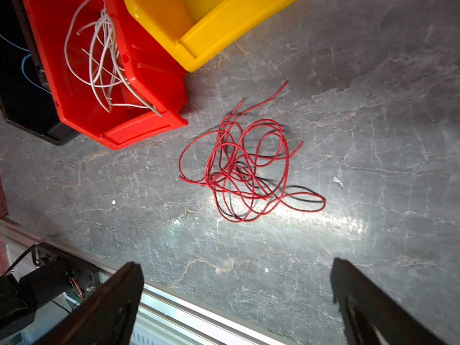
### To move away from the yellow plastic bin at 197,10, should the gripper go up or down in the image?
down

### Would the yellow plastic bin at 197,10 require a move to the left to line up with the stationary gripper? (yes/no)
no

